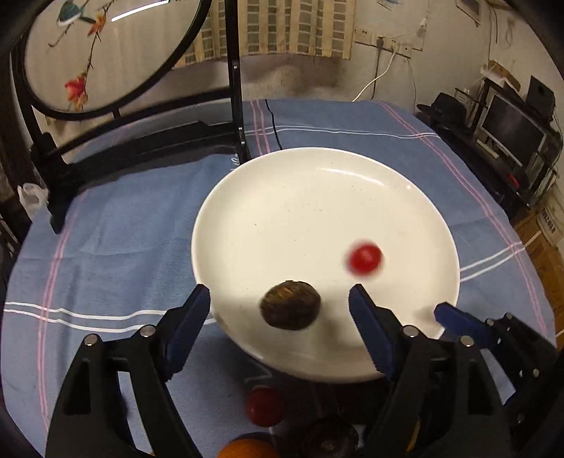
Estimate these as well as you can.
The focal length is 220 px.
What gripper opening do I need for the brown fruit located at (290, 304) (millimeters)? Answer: about 43mm
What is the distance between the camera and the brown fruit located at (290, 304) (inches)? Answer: about 5.6in
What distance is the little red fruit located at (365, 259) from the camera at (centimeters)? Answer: about 16.7cm
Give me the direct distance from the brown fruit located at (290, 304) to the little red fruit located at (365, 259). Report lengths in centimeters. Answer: about 7.2cm
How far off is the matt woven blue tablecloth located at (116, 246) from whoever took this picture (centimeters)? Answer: about 20.0cm
